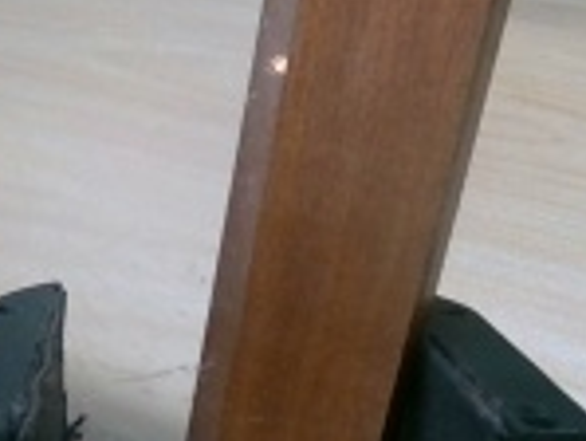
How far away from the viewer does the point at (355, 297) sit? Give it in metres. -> 0.082
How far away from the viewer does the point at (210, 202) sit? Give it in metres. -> 0.220
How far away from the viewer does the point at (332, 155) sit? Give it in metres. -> 0.081
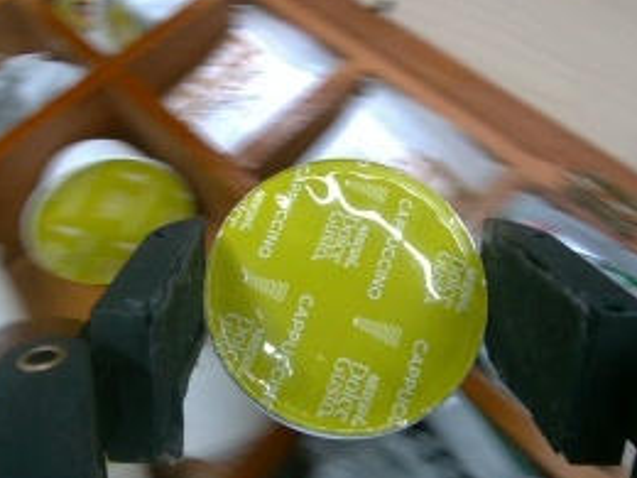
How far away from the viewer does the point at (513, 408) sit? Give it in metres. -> 0.131
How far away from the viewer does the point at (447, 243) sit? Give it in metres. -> 0.088
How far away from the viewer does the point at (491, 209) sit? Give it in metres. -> 0.155
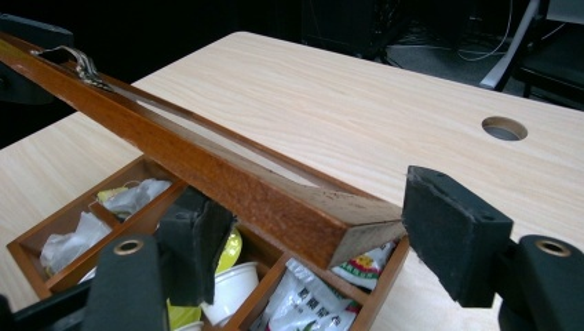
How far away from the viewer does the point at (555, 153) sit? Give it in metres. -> 0.332
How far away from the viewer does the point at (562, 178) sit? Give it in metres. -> 0.306
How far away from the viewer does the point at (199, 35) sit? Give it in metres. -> 1.250
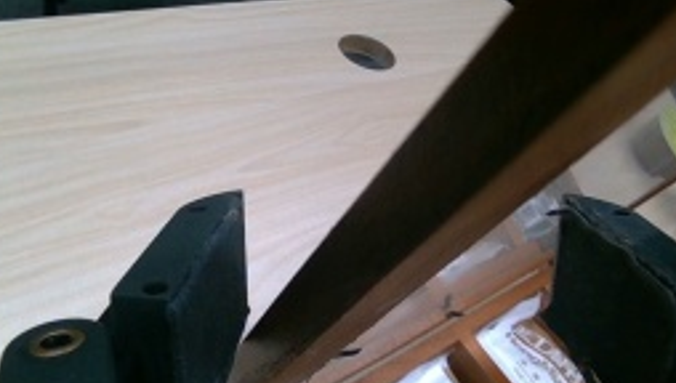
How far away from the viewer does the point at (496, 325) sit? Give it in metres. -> 0.260
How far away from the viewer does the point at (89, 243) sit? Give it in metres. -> 0.284
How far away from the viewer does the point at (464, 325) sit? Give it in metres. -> 0.249
